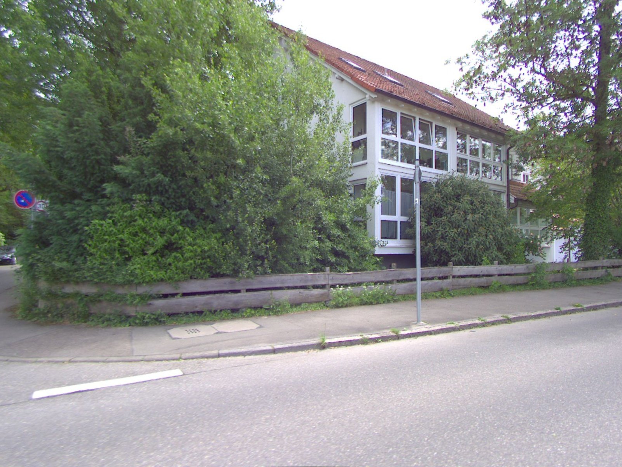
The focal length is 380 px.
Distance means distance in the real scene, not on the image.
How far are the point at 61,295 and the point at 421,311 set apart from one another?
23.6ft

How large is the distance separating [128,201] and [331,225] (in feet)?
16.1

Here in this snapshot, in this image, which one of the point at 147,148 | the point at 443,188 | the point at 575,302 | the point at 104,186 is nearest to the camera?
the point at 147,148

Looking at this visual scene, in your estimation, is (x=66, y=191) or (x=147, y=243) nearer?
(x=147, y=243)

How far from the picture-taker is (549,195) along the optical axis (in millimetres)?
18923

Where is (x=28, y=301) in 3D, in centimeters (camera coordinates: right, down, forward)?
(-584, 134, 794)

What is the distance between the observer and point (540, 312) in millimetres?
8362

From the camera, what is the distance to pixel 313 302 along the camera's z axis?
28.3 feet

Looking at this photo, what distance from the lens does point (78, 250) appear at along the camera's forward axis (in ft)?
24.3

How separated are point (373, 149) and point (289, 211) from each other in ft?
17.7

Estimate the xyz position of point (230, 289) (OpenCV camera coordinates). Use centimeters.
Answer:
(-166, 111, 795)

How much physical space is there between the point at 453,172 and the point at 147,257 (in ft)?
41.9

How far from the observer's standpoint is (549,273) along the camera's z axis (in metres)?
13.2

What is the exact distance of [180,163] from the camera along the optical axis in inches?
304

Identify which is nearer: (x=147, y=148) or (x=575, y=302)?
(x=147, y=148)

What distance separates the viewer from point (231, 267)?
8.06 m

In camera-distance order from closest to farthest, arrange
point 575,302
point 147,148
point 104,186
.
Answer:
point 147,148
point 104,186
point 575,302

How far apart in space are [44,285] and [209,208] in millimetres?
3540

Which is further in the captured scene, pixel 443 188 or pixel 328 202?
pixel 443 188

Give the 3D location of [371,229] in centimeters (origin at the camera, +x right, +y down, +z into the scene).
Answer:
(208, -13, 1310)

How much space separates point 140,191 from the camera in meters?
7.10

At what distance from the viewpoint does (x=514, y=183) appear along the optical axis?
2044 cm

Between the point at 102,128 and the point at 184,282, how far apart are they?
151 inches
